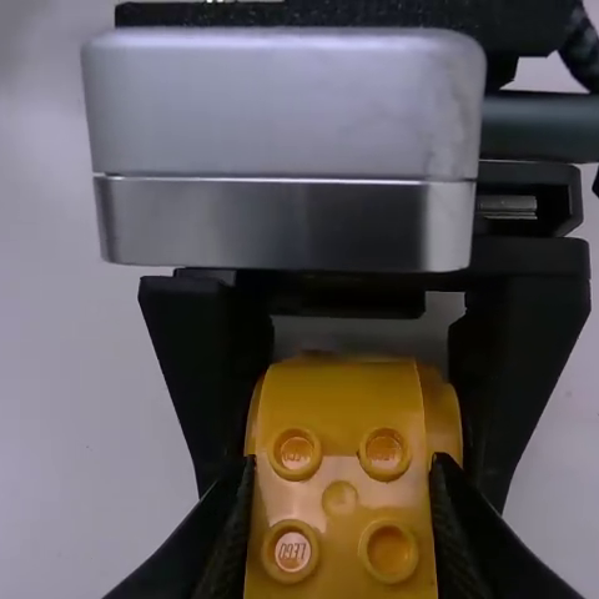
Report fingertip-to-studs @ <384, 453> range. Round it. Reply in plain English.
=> The studs @ <384, 453> lie roughly 1 centimetre from the fingertips.
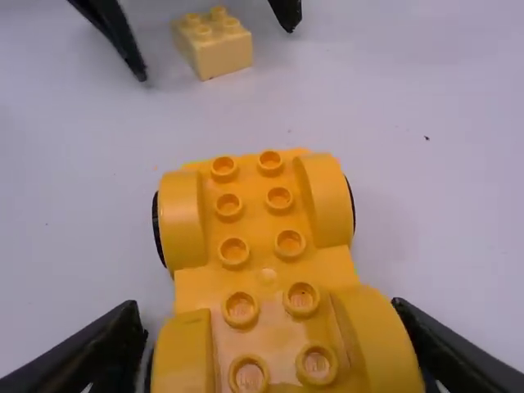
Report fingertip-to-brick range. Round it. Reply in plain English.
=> The brick lies roughly 14 centimetres from the fingertips.
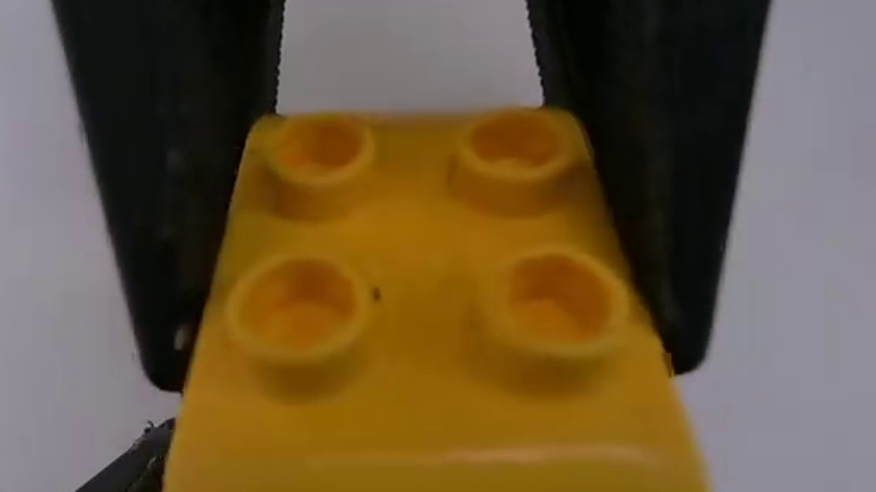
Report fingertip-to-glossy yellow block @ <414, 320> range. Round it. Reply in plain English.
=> The glossy yellow block @ <414, 320> lies roughly 5 centimetres from the fingertips.
